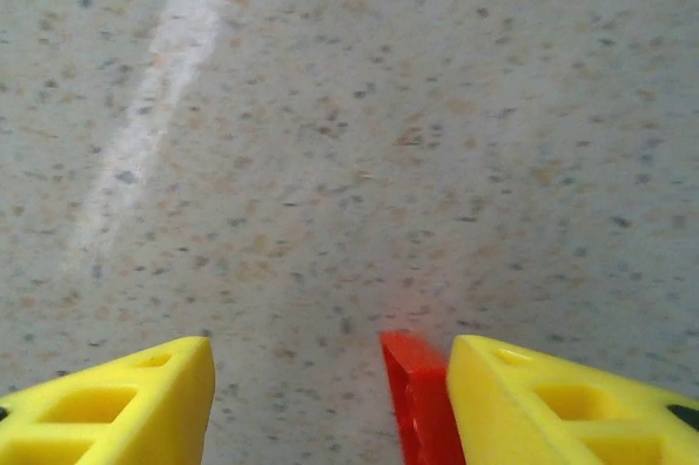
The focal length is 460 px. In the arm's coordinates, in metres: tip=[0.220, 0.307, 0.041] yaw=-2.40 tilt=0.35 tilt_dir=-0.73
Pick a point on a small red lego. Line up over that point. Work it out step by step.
Small red lego: at (419, 406)
Going straight down, the gripper lands at: (335, 300)
Offset right in the picture ≈ 0.018 m
Offset up in the picture ≈ -0.010 m
Picture right, in the arm's axes = (cos(yaw), sin(yaw)) = (cos(-2.40), sin(-2.40)) = (-0.737, -0.675)
Picture up, in the arm's axes = (-sin(yaw), cos(yaw)) = (0.675, -0.737)
Move = offset right * picture right + offset up * picture up = 0.018 * (-0.737, -0.675) + (-0.010) * (0.675, -0.737) = (-0.020, -0.005) m
Target = tip + move = (0.220, 0.307) + (-0.020, -0.005) = (0.200, 0.302) m
Length of the move = sqrt((-0.020)^2 + (-0.005)^2) = 0.021 m
Lined up before moving (within 0.02 m)? 0.021 >= 0.02, so no
